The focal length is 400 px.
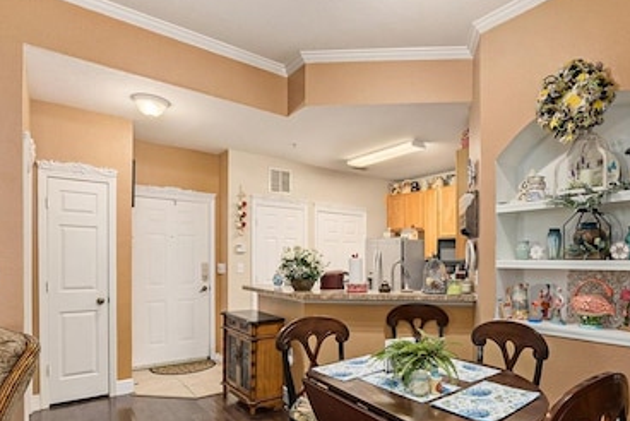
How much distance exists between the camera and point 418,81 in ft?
10.6

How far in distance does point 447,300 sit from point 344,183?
333 centimetres

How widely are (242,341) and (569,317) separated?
248 centimetres

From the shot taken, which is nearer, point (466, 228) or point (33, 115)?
point (466, 228)

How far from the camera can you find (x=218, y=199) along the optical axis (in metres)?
5.11

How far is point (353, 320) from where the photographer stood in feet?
9.97

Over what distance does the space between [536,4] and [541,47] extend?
275 mm

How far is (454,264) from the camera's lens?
3872 mm

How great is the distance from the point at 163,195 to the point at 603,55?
4.29m

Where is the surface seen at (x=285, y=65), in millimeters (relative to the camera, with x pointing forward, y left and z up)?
(3717, 212, 1207)

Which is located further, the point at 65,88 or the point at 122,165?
the point at 122,165

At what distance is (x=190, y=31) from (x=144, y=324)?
3073mm

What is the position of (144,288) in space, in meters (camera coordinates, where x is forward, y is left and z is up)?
(4.70, 1.83, -0.90)

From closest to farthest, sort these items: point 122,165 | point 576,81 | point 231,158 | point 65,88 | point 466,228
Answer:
point 576,81, point 466,228, point 65,88, point 122,165, point 231,158

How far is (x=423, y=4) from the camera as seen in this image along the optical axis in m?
2.70

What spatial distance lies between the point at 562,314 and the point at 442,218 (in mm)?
2919

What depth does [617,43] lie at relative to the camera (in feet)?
6.84

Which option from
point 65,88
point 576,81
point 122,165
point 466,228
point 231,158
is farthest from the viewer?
point 231,158

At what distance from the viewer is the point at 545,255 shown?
239cm

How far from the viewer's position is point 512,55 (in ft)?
8.51

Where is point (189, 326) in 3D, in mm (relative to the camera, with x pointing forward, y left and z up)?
(4877, 1436, -1398)

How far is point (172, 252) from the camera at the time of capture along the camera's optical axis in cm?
486
